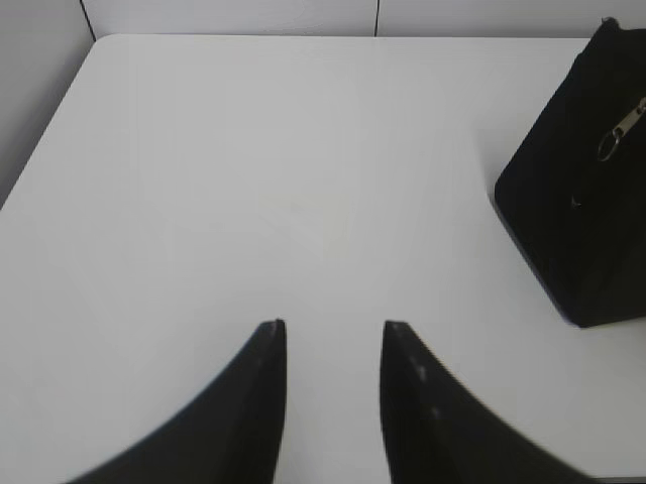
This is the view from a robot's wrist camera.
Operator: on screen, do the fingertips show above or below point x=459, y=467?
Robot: above
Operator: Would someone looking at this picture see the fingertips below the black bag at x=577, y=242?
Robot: yes
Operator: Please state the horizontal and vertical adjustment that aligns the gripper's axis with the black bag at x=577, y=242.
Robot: 17.9 cm to the right, then 6.4 cm down
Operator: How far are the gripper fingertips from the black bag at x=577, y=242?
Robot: 30.3 cm
